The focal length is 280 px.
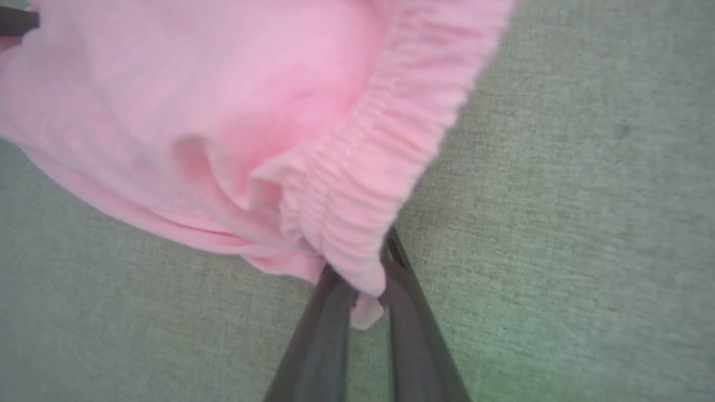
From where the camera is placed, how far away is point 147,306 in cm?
11.8

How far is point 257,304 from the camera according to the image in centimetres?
10.6

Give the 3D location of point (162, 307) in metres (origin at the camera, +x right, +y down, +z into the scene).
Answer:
(-0.083, 0.046, 0.116)

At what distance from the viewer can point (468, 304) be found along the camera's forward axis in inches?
3.53

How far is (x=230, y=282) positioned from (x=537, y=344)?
0.109 m

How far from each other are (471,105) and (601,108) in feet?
0.134

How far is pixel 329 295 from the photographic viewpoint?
0.071 m

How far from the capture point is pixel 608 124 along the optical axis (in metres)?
0.086

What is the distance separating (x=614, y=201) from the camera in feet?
0.273

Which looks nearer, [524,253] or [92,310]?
[524,253]

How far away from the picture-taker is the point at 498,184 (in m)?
0.091

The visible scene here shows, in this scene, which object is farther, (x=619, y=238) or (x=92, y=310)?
(x=92, y=310)

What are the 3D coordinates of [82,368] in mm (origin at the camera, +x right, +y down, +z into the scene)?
(-135, 83, 127)

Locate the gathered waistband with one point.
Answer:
(391, 139)

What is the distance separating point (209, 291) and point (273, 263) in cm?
3.2

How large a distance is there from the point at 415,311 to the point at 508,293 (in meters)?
0.041

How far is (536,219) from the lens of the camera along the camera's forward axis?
87mm
